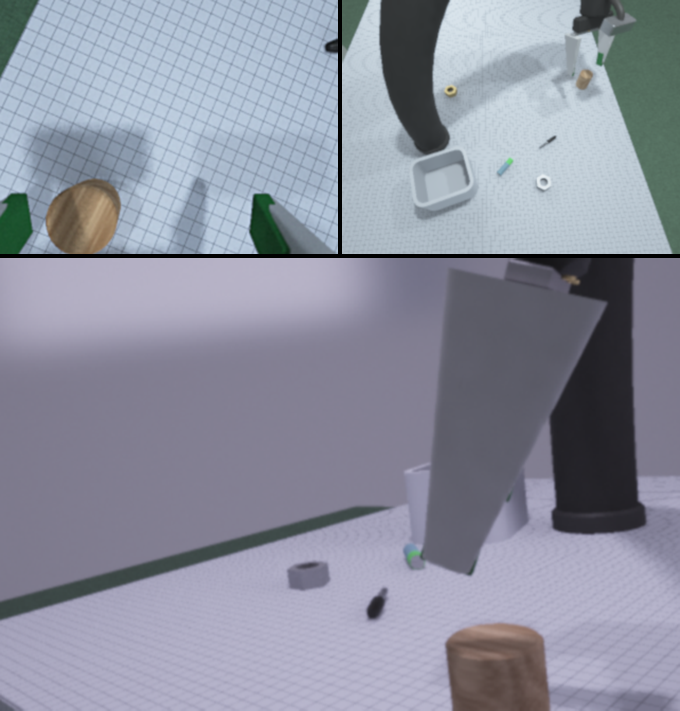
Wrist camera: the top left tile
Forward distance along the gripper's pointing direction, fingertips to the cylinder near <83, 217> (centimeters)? 3.0
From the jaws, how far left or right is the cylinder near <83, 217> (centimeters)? 3.2 to the left
